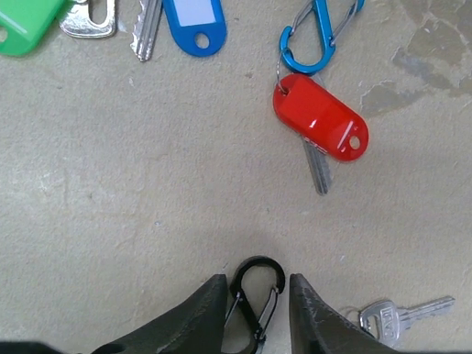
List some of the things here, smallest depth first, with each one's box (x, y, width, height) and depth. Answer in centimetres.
- silver key: [130, 0, 32, 62], 13.7 cm
- blue key tag: [163, 0, 63, 57], 13.8 cm
- blue carabiner: [280, 0, 85, 75], 14.9 cm
- red key tag: [273, 73, 97, 88], 15.0 cm
- silver key: [302, 74, 30, 121], 15.8 cm
- silver key: [359, 296, 97, 52], 17.3 cm

